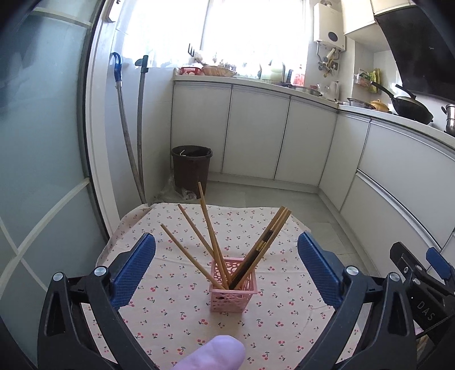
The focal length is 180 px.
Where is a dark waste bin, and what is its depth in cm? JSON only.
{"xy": [192, 159], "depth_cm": 97.5}
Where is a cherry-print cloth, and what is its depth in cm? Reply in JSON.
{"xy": [168, 315], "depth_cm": 26.0}
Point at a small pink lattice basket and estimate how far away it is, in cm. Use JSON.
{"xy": [223, 301], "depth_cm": 26.3}
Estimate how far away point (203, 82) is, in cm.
102.7
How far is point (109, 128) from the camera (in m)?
0.483
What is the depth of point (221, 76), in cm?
100.2
